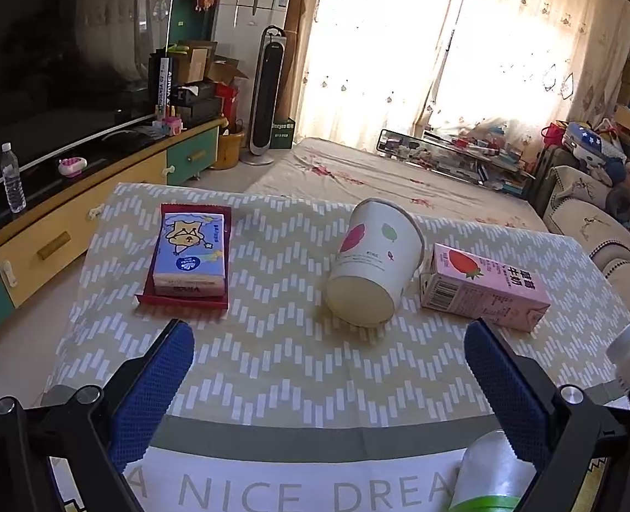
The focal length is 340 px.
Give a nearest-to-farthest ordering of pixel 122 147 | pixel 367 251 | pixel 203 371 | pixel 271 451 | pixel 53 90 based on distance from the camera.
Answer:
pixel 271 451
pixel 203 371
pixel 367 251
pixel 53 90
pixel 122 147

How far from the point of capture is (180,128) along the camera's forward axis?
1580mm

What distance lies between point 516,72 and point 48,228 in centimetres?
309.3

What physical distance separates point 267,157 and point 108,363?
228.9 centimetres

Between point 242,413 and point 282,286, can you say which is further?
point 282,286

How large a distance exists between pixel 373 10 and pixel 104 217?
105.67 inches

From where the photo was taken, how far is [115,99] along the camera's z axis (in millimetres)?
1331

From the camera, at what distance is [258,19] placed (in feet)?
6.32

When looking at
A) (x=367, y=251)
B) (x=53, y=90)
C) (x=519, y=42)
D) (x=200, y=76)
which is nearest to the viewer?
(x=367, y=251)

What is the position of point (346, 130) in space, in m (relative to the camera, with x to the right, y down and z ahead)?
(0.264, -1.043, 2.688)

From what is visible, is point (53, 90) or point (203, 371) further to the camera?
point (53, 90)

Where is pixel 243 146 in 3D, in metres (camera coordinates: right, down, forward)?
(-0.513, -0.770, 2.285)

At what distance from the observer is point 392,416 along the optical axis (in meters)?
0.20

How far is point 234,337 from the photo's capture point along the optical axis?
226 mm

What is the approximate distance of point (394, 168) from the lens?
7.182 feet

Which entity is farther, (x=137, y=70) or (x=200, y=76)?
(x=200, y=76)

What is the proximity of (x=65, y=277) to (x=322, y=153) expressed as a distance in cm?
171.7

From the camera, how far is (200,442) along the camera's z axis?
6.29 inches

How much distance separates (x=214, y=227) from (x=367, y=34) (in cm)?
263.6

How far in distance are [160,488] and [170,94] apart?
1915mm

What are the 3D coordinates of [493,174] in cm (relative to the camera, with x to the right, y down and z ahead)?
(135.7, -59.8, 226.1)

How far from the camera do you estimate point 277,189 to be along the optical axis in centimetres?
159.9

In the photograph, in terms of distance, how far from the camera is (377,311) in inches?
9.39
